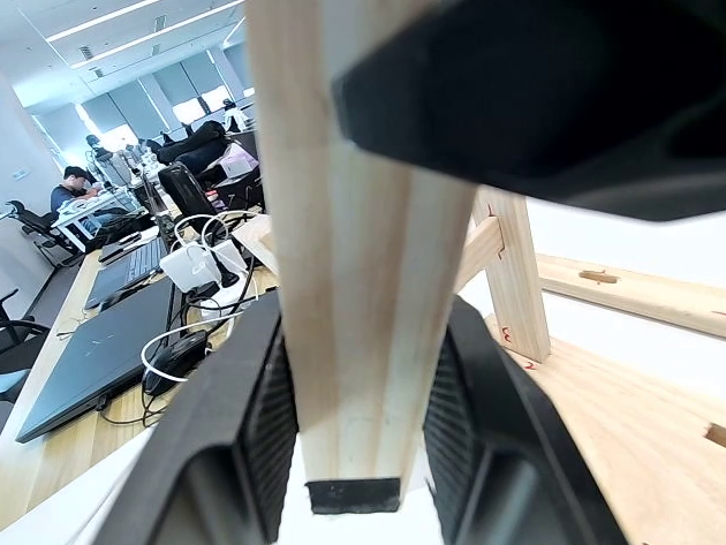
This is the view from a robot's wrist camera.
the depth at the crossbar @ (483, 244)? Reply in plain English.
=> 9.8 in from the camera.
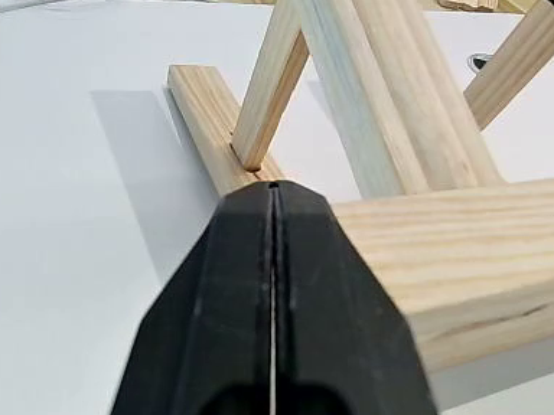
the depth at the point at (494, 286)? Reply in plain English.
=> 3.8 in from the camera.
